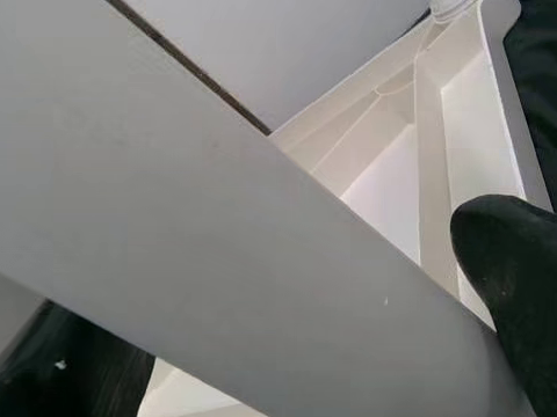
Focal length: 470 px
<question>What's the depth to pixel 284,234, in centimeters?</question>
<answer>6.3</answer>
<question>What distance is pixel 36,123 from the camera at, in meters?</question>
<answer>0.061</answer>
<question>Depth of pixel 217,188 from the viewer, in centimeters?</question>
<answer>6.0</answer>
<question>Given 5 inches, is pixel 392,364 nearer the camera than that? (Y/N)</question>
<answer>Y.</answer>
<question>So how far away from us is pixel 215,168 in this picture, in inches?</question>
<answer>2.4</answer>
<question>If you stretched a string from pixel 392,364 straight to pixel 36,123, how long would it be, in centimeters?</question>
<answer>6.0</answer>
